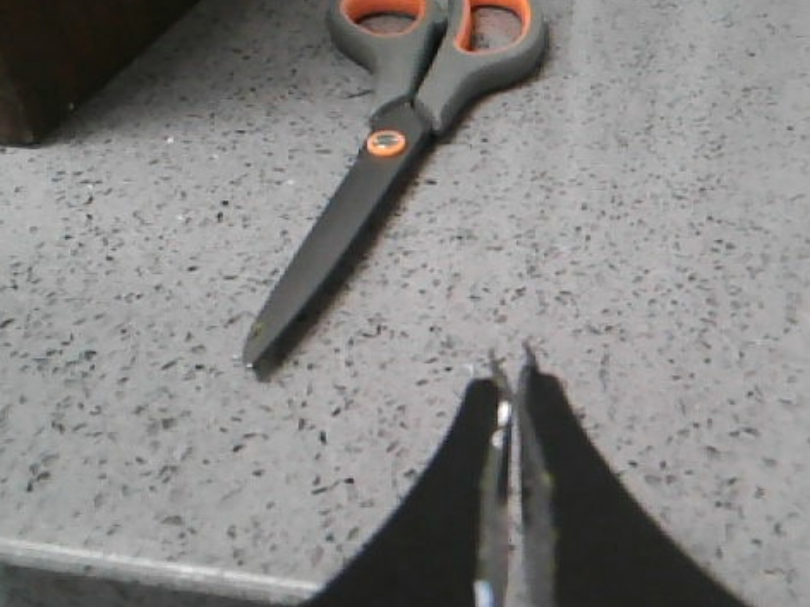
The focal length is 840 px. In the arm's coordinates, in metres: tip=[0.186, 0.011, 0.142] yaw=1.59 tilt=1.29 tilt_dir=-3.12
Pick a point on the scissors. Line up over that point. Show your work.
Scissors: at (433, 67)
Where the gripper would land: (524, 584)
Error right in the picture ≈ -0.024 m
Error up in the picture ≈ 0.166 m
Picture right, in the arm's axes = (cos(yaw), sin(yaw)) = (cos(1.59), sin(1.59)) = (-0.019, 1.000)
Picture up, in the arm's axes = (-sin(yaw), cos(yaw)) = (-1.000, -0.019)
Move = error right × picture right + error up × picture up = -0.024 × (-0.019, 1.000) + 0.166 × (-1.000, -0.019) = (-0.166, -0.027) m
New position = tip + move = (0.186, 0.011) + (-0.166, -0.027) = (0.020, -0.016) m
Distance to move = √((-0.166)² + (-0.027)²) = 0.168 m
Lined up before moving (within 0.02 m)? 0.168 ≥ 0.02, so no
